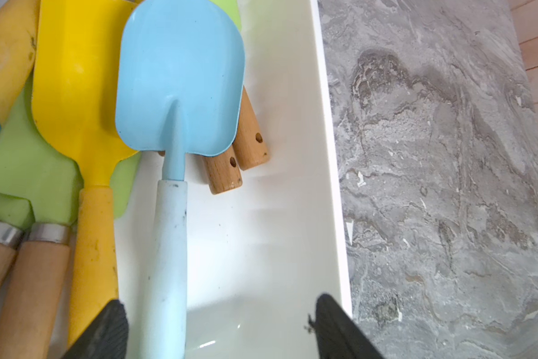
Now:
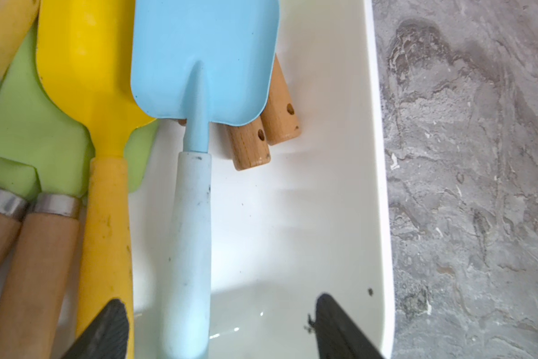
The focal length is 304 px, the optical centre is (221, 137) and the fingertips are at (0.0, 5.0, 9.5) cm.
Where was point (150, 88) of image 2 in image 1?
[133, 125]
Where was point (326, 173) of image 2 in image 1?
[292, 193]
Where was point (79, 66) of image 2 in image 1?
[69, 109]
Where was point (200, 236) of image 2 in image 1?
[177, 255]
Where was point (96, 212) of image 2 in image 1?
[85, 237]
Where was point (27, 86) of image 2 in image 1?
[23, 129]
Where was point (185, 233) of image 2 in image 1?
[163, 253]
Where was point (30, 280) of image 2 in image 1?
[25, 301]
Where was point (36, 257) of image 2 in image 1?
[31, 281]
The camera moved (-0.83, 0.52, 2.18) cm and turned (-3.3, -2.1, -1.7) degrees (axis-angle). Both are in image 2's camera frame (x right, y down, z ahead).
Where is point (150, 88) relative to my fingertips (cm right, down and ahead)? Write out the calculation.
Same point in image 1: (133, 125)
Lens distortion: small, but non-square pixels can throw off triangulation
Depth by eye ≈ 14.1 cm
Right of the camera ≈ -3.3 cm
Down from the camera ≈ -2.1 cm
Offset = (right, down, depth) − fingertips = (-3.3, -2.1, 14.1) − (0.0, 5.0, 9.5) = (-3.3, -7.1, 4.6) cm
Between the fingers? no
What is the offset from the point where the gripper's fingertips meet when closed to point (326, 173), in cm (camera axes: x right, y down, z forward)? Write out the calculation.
Same point in image 1: (292, 193)
Lens distortion: small
With the camera's turn undone = (292, 193) rotated by (3.3, 2.1, 1.7) degrees = (302, 178)
Parallax in x = 302 − 326 = -24 px
Pixels from centre = 302 − 221 = 81 px
Depth = (focal length × move right − pixels from centre × move ahead) ÷ parallax = (304 × (-0.83) − 81 × 2.18) ÷ (-24) = (-252.32 − 176.58) ÷ (-24) = -428.9 ÷ (-24) = 17.9 cm
Right of the camera = (x − centre x) × depth ÷ focal length = (326 − 221) × 17.9 ÷ 304 = 6.2 cm
Down from the camera = (y − centre y) × depth ÷ focal length = (173 − 137) × 17.9 ÷ 304 = 2.1 cm
Offset = (right, down, depth) − fingertips = (6.2, 2.1, 17.9) − (0.0, 5.0, 9.5) = (6.2, -2.9, 8.4) cm
Between the fingers? no
